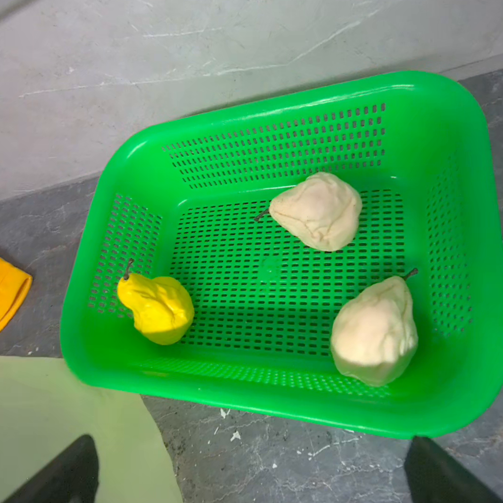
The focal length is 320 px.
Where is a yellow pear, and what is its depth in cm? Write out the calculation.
Location: (158, 309)
Edges: (121, 278), (188, 329)
Span in the image = sqrt((188 - 121)^2 + (329 - 278)^2) = 84 px
True span ≈ 8.4 cm
Distance = focal length * true span / span in the image = 320 * 8.4 / 84 = 32.0 cm
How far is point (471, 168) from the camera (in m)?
0.22
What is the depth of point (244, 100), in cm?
41.3
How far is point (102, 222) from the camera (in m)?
0.36
